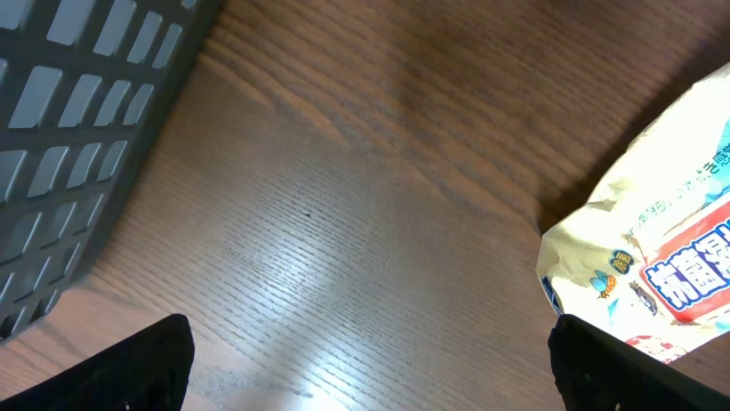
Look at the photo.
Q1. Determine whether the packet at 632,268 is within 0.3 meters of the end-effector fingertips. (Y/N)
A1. Y

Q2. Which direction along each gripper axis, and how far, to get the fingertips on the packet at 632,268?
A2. right: 0.162 meters, down: 0.060 meters, forward: 0.114 meters

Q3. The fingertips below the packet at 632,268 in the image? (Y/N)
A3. Y

